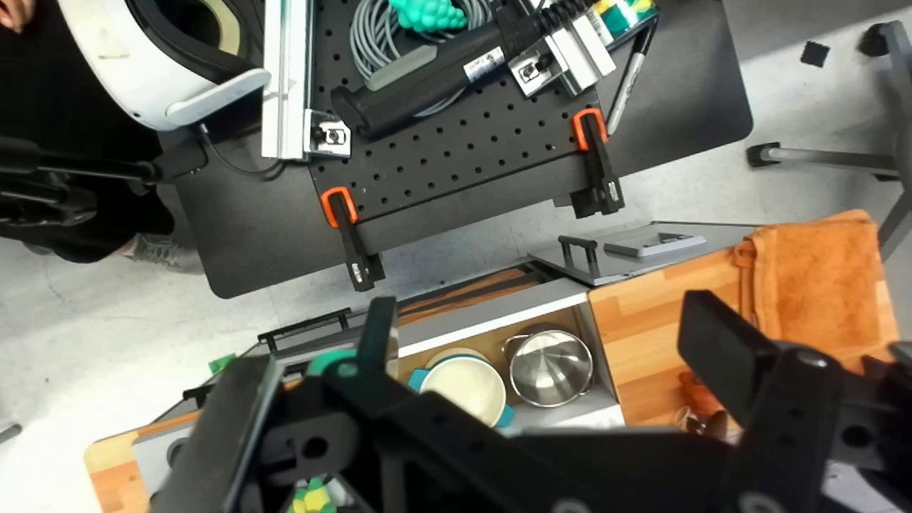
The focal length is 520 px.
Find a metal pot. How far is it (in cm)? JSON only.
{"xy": [549, 357], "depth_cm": 78.5}
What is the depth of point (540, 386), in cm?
78.3
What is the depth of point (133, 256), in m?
1.161
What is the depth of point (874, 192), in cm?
132.5
